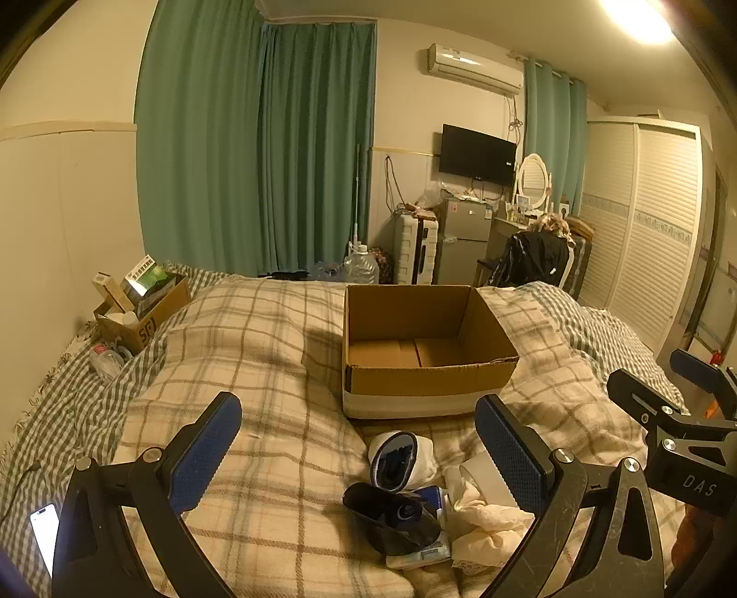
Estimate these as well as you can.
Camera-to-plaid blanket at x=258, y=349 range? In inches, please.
14.5 in
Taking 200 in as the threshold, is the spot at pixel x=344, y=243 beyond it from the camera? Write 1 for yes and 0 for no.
0
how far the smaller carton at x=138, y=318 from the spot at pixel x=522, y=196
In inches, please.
107.6 in
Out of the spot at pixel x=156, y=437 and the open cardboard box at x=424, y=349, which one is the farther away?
the open cardboard box at x=424, y=349
